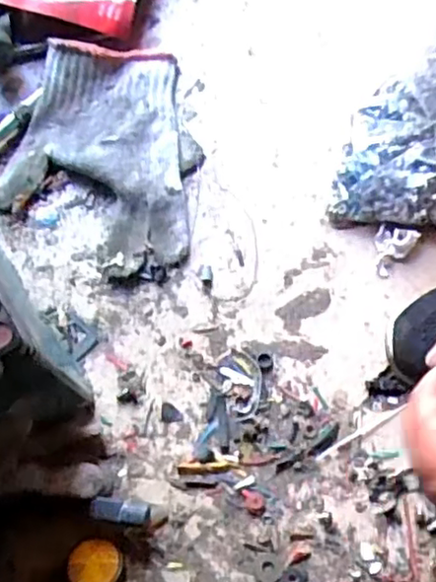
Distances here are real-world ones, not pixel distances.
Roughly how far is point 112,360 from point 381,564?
0.246 meters

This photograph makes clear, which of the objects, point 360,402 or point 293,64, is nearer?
point 360,402

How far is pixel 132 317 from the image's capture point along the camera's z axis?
52.3 centimetres

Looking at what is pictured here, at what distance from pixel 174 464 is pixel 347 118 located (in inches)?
12.32

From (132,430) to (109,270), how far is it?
12.6 cm

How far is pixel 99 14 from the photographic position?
1.912 feet

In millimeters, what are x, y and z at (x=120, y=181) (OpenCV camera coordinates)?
(-78, -88, 538)

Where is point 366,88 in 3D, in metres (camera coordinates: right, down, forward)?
(0.125, -0.171, 0.565)

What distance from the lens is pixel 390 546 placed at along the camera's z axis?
45.9 centimetres

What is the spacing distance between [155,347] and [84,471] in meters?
0.107

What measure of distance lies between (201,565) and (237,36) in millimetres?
446

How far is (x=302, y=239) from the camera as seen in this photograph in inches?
21.25

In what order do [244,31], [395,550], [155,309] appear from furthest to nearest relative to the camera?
[244,31]
[155,309]
[395,550]

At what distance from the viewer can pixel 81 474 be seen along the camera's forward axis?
17.99 inches

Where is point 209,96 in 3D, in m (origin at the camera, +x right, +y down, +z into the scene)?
(-0.007, -0.168, 0.584)

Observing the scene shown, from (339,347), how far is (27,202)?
0.916 ft

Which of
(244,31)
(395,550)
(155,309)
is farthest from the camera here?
(244,31)

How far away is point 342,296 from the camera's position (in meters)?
0.522

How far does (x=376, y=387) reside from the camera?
0.497 meters

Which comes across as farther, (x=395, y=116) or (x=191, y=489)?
(x=395, y=116)

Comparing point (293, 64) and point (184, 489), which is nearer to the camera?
point (184, 489)

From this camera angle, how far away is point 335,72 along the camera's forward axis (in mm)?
594

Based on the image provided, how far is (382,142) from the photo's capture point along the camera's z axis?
53.5cm
